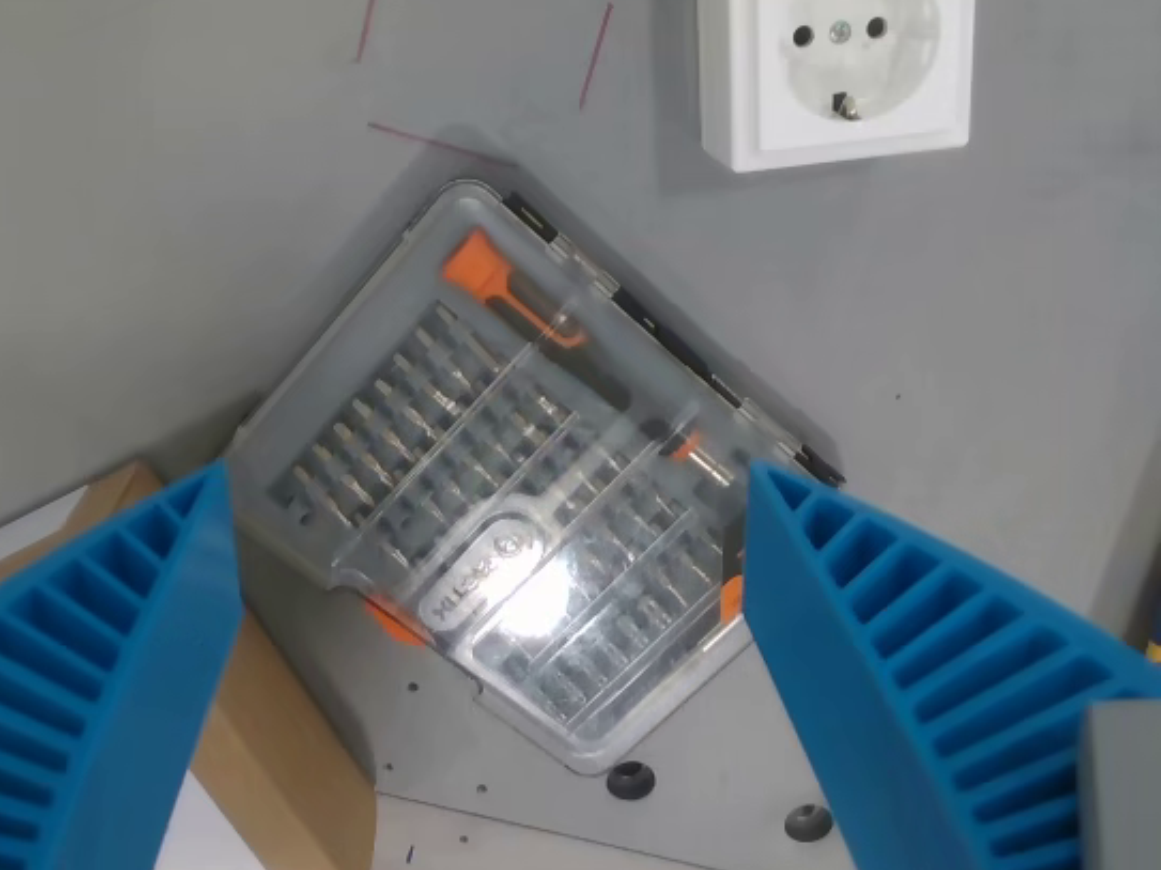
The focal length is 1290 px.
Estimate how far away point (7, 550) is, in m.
0.418
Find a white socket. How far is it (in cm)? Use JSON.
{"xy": [830, 63], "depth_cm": 34.2}
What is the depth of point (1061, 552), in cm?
44.3
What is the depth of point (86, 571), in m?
0.124
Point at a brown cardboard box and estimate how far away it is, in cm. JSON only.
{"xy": [274, 768], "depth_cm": 40.8}
